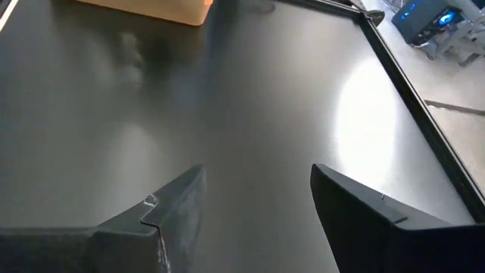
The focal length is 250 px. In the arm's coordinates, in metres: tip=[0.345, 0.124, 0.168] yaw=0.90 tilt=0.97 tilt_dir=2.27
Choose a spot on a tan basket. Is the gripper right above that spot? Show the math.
Tan basket: pixel (186, 11)
Where the gripper would land: (203, 243)
Gap right in the image ≈ -0.062 m
Gap up in the image ≈ 0.349 m
Image right, in the arm's axes = (cos(yaw), sin(yaw)) = (cos(0.90), sin(0.90)) = (0.622, 0.783)
Image up, in the arm's axes = (-sin(yaw), cos(yaw)) = (-0.783, 0.622)
Move = gap right · image right + gap up · image up = -0.062 · (0.622, 0.783) + 0.349 · (-0.783, 0.622) = (-0.312, 0.169) m
Goal = tip + move = (0.345, 0.124) + (-0.312, 0.169) = (0.033, 0.293) m
Distance to move = √((-0.312)² + 0.169²) = 0.355 m
Lined up (within 0.02 m)? 0.355 ≥ 0.02, so no
